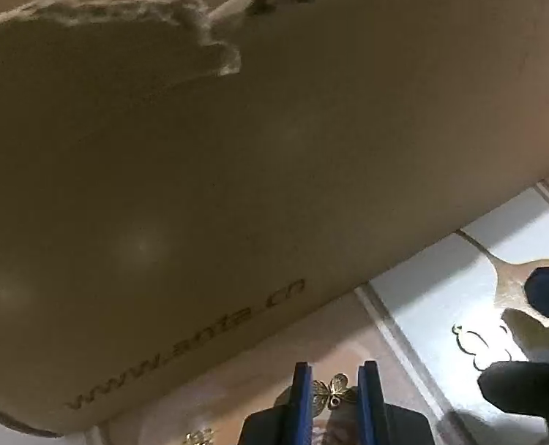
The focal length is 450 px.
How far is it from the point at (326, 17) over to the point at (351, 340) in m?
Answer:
0.100
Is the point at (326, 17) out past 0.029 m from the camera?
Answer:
Yes
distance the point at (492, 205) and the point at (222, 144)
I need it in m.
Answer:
0.125
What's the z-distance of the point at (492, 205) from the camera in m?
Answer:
0.157
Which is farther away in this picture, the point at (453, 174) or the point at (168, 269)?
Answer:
point at (453, 174)
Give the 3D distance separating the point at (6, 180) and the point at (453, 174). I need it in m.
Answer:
0.112
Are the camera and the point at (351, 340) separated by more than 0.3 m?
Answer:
No
